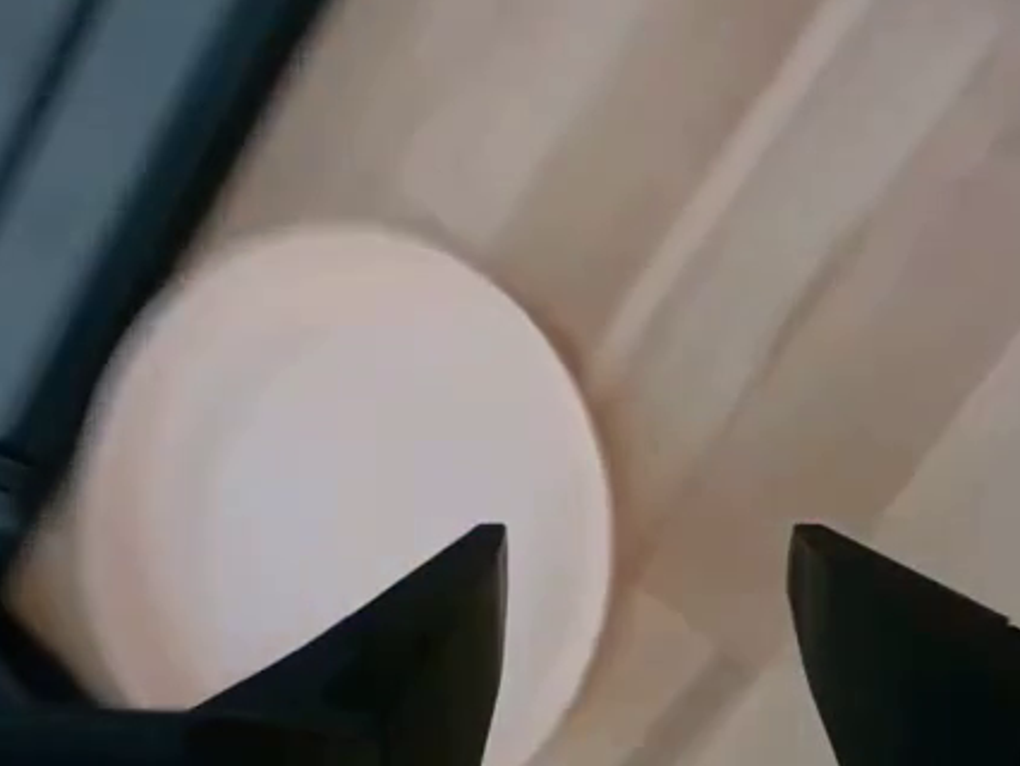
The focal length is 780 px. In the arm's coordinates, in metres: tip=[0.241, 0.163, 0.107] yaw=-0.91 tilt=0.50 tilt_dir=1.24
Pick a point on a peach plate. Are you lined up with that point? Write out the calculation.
Peach plate: at (331, 460)
Where the gripper would land: (732, 511)
Offset right in the picture ≈ -0.135 m
Offset up in the picture ≈ 0.017 m
Picture right, in the arm's axes = (cos(yaw), sin(yaw)) = (cos(-0.91), sin(-0.91)) = (0.614, -0.790)
Picture up, in the arm's axes = (-sin(yaw), cos(yaw)) = (0.790, 0.614)
Move = offset right × picture right + offset up × picture up = -0.135 × (0.614, -0.790) + 0.017 × (0.790, 0.614) = (-0.069, 0.117) m
New position = tip + move = (0.241, 0.163) + (-0.069, 0.117) = (0.172, 0.280) m
Length of the move = √((-0.069)² + 0.117²) = 0.136 m
Lined up (within 0.02 m)? 0.136 ≥ 0.02, so no
